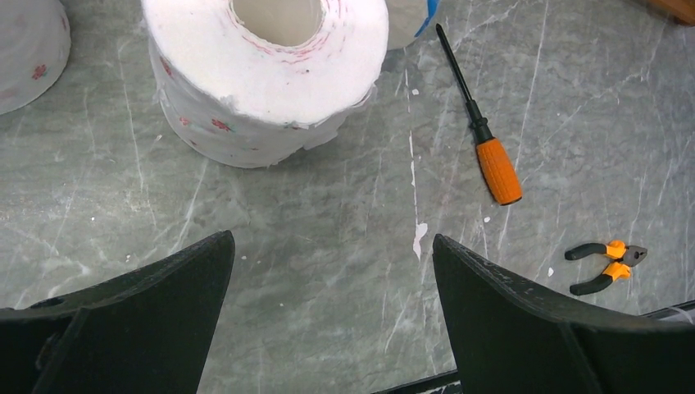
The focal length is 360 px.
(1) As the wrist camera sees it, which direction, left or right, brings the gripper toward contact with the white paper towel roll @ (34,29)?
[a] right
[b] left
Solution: b
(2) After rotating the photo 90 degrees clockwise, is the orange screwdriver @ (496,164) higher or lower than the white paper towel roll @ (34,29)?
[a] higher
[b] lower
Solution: b
